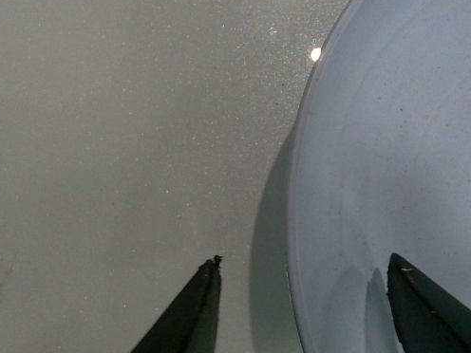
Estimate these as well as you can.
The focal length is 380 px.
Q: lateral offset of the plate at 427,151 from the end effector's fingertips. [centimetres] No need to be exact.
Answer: Right 4cm.
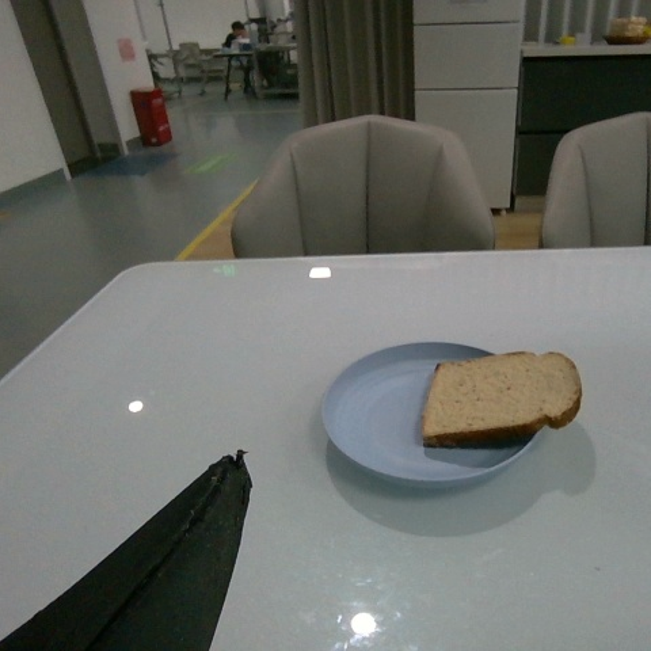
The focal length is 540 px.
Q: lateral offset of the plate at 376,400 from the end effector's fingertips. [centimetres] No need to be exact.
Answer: Left 3cm.
